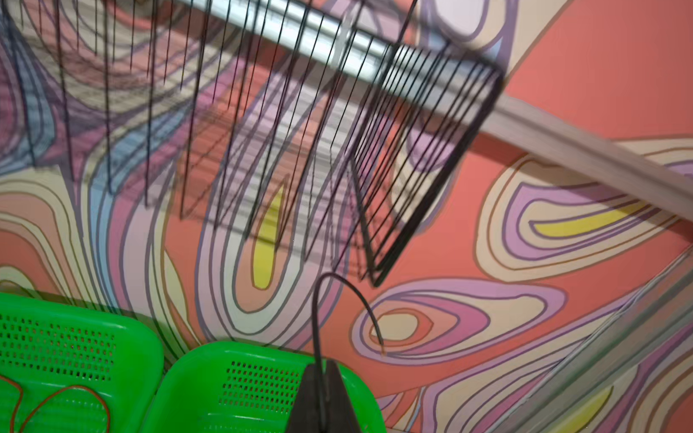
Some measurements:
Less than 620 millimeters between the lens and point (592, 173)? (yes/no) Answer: yes
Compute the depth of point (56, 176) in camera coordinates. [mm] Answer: 277 millimeters
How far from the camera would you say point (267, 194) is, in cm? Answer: 30.9 centimeters
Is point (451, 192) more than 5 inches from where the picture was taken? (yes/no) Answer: yes
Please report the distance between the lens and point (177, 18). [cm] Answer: 23.1 centimeters
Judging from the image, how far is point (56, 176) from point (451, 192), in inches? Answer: 16.9 inches
